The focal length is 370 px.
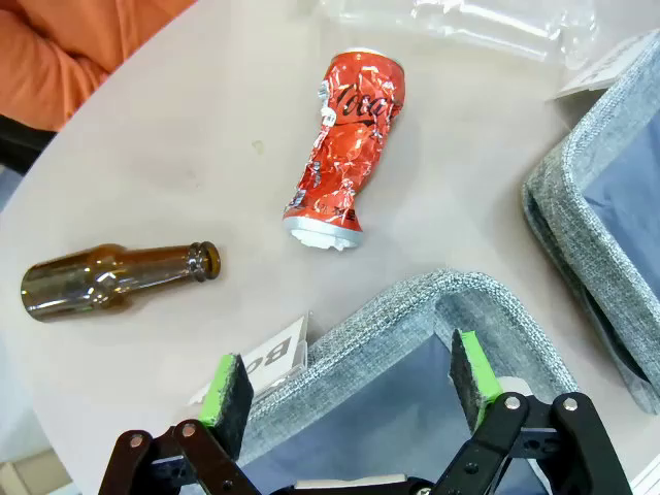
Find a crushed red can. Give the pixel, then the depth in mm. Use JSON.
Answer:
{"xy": [345, 155], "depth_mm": 221}

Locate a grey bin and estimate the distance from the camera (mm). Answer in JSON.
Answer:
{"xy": [413, 310], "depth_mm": 169}

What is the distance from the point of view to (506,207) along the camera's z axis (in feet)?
0.784

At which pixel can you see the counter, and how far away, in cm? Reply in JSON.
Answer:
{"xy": [156, 155], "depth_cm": 28.6}

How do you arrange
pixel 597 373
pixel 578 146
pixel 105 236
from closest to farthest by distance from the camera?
pixel 578 146
pixel 597 373
pixel 105 236

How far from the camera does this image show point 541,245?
0.759ft

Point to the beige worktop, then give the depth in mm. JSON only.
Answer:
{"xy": [207, 155], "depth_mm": 278}

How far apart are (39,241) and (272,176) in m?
0.262

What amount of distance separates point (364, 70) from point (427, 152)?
0.073 m

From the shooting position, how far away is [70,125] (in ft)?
1.020

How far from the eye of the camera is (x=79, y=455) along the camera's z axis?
0.898ft

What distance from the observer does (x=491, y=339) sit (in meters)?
0.199

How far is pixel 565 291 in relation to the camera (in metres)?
0.226

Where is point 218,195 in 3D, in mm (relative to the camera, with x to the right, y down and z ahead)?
(-85, -44, 273)

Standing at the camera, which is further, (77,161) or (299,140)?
(77,161)

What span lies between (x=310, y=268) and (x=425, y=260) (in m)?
0.078

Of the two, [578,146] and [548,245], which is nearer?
[578,146]

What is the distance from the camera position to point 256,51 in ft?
0.925

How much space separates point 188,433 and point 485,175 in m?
0.237

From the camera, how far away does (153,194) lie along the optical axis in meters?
0.283

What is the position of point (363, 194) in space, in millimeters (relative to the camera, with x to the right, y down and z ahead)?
(23, -40, 256)

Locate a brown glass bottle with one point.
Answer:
[114, 276]
